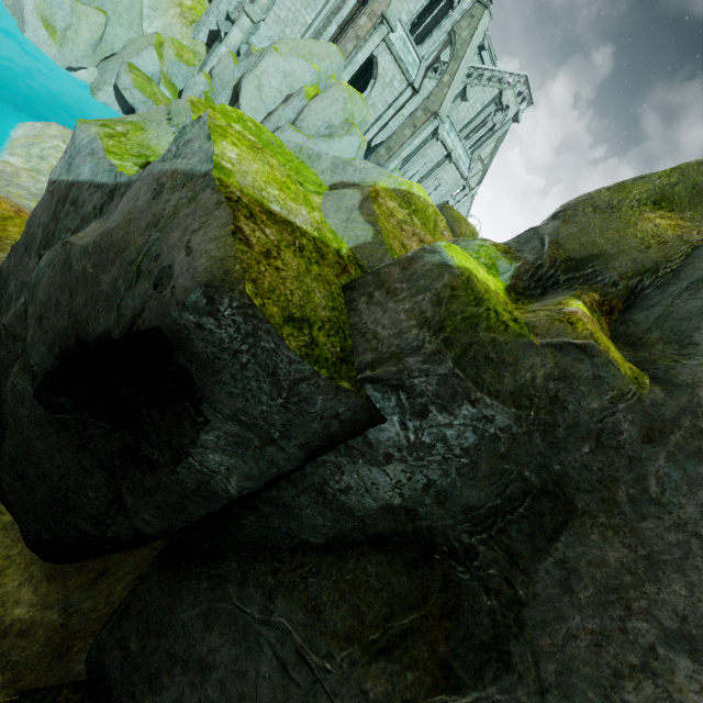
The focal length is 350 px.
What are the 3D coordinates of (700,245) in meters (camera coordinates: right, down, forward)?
(2.31, -0.70, 2.33)

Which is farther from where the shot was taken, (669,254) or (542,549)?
(669,254)

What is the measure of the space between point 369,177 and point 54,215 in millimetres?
3913

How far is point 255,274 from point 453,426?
4.14 ft

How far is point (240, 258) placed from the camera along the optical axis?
1522mm

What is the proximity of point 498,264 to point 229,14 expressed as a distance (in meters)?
27.7

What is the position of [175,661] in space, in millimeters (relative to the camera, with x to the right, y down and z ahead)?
(-1382, 2433, 2756)

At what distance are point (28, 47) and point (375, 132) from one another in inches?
791

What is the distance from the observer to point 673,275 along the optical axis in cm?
224

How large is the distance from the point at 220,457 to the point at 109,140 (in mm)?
3363

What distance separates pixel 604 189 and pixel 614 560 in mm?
2573

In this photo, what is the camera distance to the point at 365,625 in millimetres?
2123

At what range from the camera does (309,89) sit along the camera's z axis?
16641 millimetres

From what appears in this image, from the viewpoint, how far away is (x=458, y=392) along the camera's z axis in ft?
5.83

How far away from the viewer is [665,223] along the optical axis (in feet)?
8.24

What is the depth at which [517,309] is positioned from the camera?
214 cm

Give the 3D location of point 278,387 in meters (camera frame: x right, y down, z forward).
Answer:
(-0.37, 0.18, 1.76)

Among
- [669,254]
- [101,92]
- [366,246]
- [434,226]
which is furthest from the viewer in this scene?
[101,92]

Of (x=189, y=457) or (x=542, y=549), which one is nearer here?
(x=542, y=549)

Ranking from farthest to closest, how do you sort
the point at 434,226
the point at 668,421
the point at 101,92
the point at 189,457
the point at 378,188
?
the point at 101,92 → the point at 434,226 → the point at 378,188 → the point at 189,457 → the point at 668,421

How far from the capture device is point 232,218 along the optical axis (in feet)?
5.28

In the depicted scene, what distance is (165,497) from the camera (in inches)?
91.0

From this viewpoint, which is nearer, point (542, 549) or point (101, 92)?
point (542, 549)
